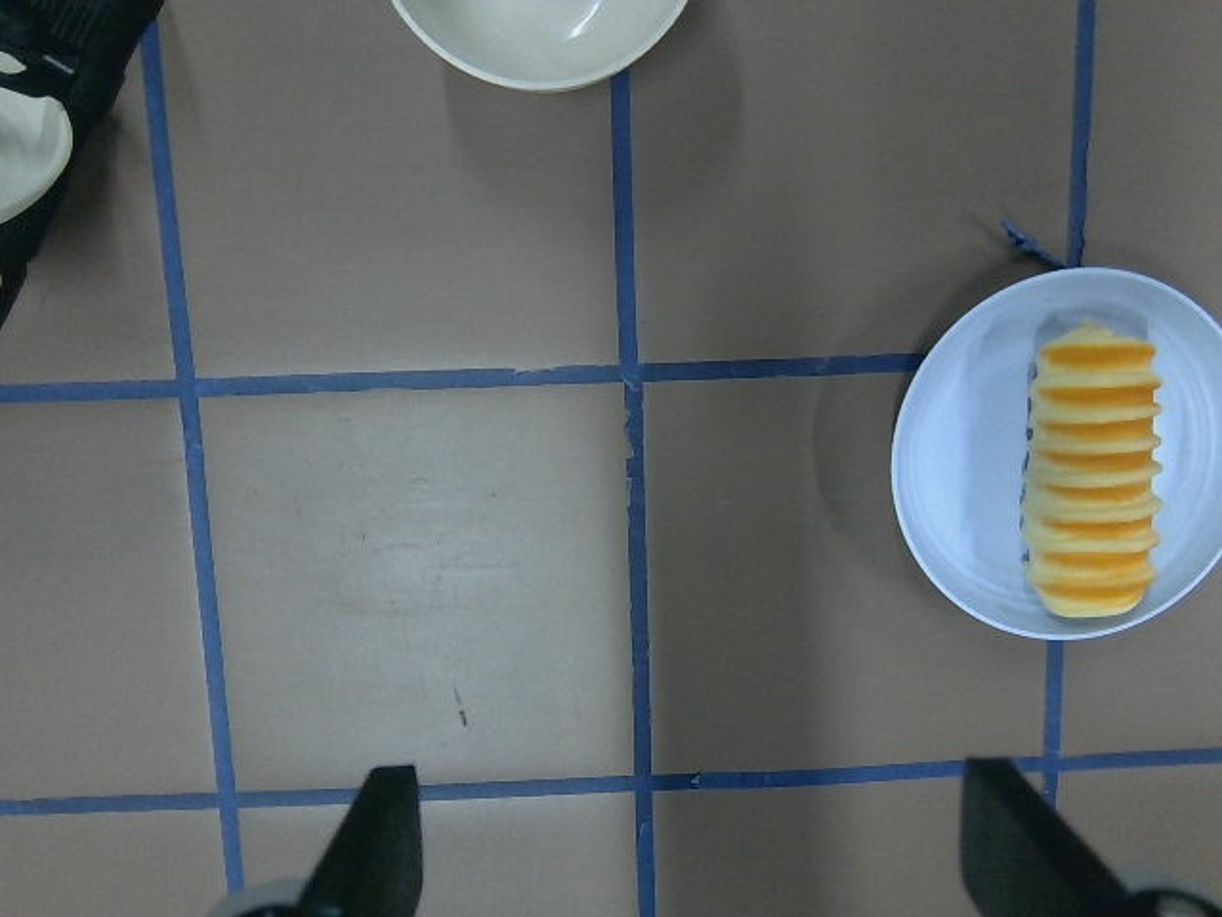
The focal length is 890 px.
Question: From end to end, how long is the bread located at [1093, 505]? Tell me briefly.
Answer: Looks like 15.4 centimetres.

Question: Give me the depth of the bread located at [1093, 505]. Tell me briefly.
Answer: I'd say 45.3 centimetres.

